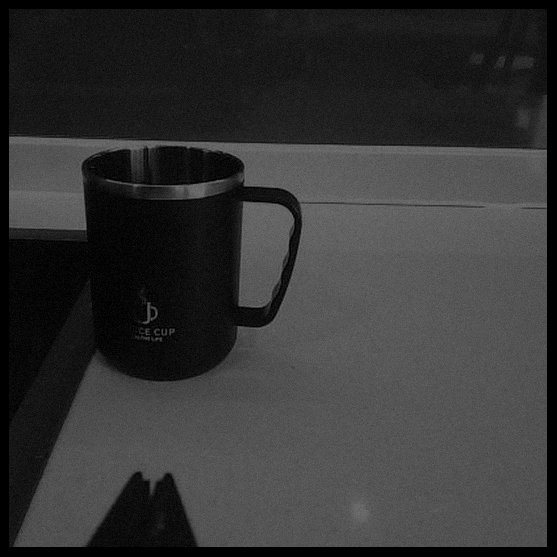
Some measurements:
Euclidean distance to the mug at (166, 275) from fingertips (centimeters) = 18.4
